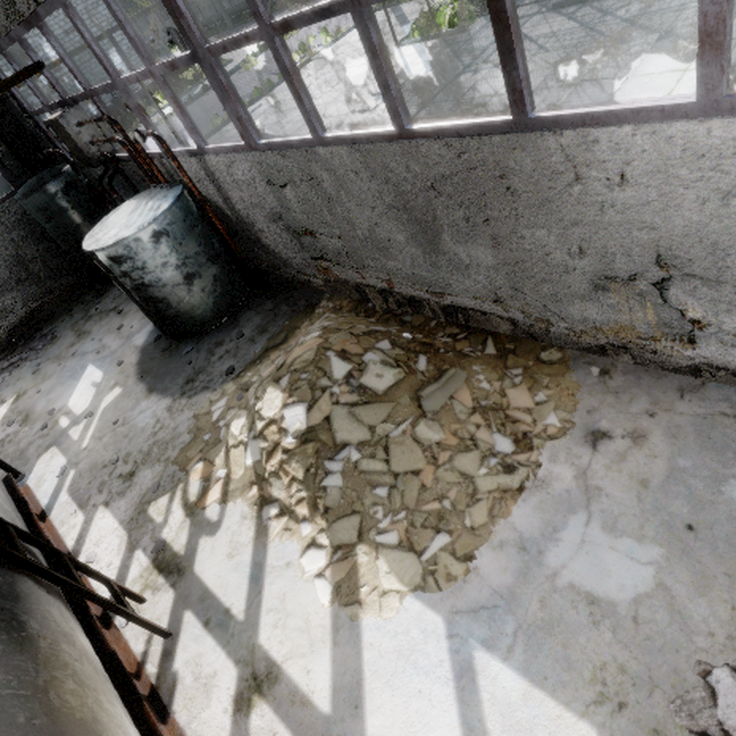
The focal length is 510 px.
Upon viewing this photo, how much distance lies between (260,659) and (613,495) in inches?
139

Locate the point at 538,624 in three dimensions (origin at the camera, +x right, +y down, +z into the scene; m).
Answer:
(1.34, 2.01, 4.08)

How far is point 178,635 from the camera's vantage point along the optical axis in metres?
5.33

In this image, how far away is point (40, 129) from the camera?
1147cm

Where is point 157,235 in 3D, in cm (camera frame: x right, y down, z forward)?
(-339, -216, 812)

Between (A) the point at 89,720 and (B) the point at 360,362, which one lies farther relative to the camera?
(B) the point at 360,362

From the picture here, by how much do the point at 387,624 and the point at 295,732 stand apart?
1092mm

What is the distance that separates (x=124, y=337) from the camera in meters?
10.6

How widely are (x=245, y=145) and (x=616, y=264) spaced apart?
498 centimetres

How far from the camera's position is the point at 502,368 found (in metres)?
5.90

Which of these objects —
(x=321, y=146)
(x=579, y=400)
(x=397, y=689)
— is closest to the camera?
(x=397, y=689)

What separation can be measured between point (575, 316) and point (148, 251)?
21.5ft

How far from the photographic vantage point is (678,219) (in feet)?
12.5

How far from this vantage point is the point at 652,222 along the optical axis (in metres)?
3.95

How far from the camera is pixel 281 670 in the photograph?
15.3 ft

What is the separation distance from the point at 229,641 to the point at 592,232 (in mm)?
5108

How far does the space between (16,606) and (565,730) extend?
12.5 ft

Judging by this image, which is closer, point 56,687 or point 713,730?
point 56,687

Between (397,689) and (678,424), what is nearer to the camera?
(397,689)

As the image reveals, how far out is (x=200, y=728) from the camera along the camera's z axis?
181 inches

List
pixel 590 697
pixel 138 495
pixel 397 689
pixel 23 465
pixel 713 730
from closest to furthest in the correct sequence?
pixel 713 730 < pixel 590 697 < pixel 397 689 < pixel 138 495 < pixel 23 465

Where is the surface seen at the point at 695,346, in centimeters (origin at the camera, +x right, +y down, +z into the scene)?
(299, -21, 462)

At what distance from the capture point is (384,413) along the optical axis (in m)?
5.63
